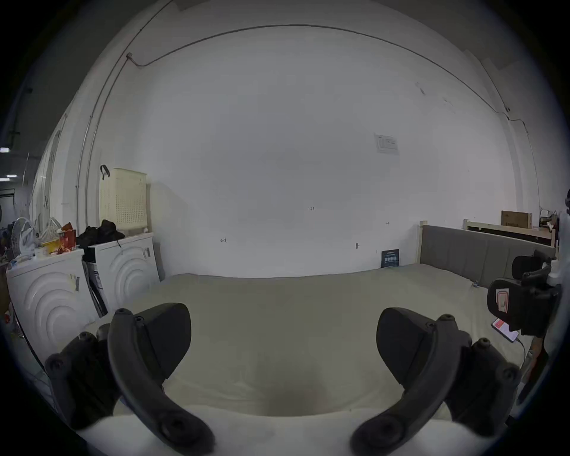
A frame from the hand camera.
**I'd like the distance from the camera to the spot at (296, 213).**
1144 mm

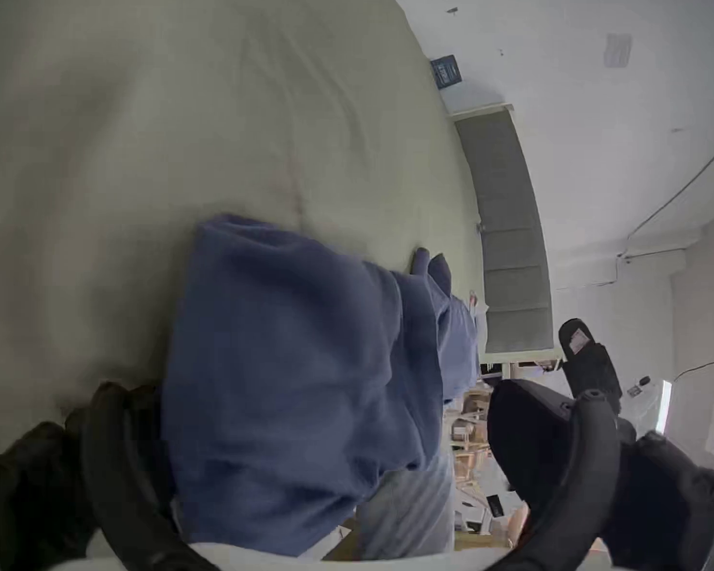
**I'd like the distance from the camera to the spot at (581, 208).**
2149 mm

